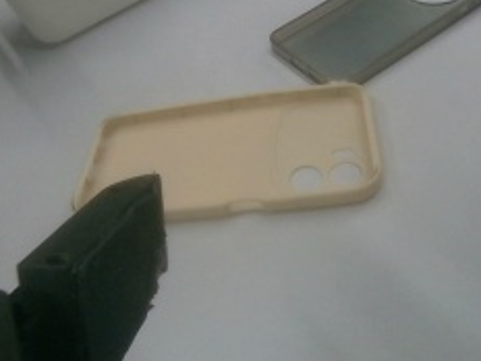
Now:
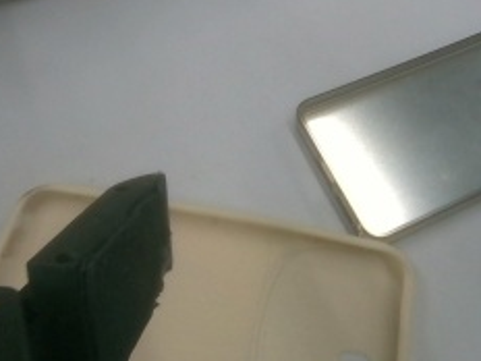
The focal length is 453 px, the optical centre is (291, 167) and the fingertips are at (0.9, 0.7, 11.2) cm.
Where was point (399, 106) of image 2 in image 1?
[340, 20]
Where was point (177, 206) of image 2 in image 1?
[202, 104]
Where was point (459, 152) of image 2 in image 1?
[386, 31]
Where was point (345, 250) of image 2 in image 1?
[321, 99]
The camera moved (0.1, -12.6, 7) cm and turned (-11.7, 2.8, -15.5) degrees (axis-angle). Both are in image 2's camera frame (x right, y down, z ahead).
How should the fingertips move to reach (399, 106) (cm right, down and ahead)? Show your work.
Match in image 1: (340, 20)
Lens distortion: small
Without the rotation = (340, 20) rotated by (11.7, -2.8, 15.5) degrees = (375, -71)
Parallax in y = -71 − 106 = -177 px
Pixels from centre = -71 − 167 = -238 px
Depth = (focal length × move down − pixels from centre × move ahead) ÷ parallax = (453 × (-12.6) − (-238) × 7) ÷ (-177) = (-5707.8 − (-1666)) ÷ (-177) = -4041.8 ÷ (-177) = 22.8 cm
Right of the camera = (x − centre x) × depth ÷ focal length = (399 − 291) × 22.8 ÷ 453 = 5.4 cm
Down from the camera = (y − centre y) × depth ÷ focal length = (106 − 167) × 22.8 ÷ 453 = -3.1 cm
From the fingertips = (right, down, depth) − fingertips = (5.4, -3.1, 22.8) − (0.9, 0.7, 11.2) = (4.5, -3.8, 11.6) cm
If I closed now, would that point be between the fingertips? no
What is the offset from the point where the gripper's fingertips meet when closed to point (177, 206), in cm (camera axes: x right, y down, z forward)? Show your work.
Match in image 1: (202, 104)
Lens distortion: small
Without the rotation = (202, 104) rotated by (11.7, -2.8, 15.5) degrees = (208, -21)
Parallax in y = -21 − 206 = -227 px
Pixels from centre = -21 − 167 = -188 px
Depth = (focal length × move down − pixels from centre × move ahead) ÷ parallax = (453 × (-12.6) − (-188) × 7) ÷ (-227) = (-5707.8 − (-1316)) ÷ (-227) = -4391.8 ÷ (-227) = 19.3 cm
Right of the camera = (x − centre x) × depth ÷ focal length = (177 − 291) × 19.3 ÷ 453 = -4.9 cm
Down from the camera = (y − centre y) × depth ÷ focal length = (206 − 167) × 19.3 ÷ 453 = 1.7 cm
From the fingertips = (right, down, depth) − fingertips = (-4.9, 1.7, 19.3) − (0.9, 0.7, 11.2) = (-5.8, 1.0, 8.1) cm
If I closed now, would that point be between the fingertips? no
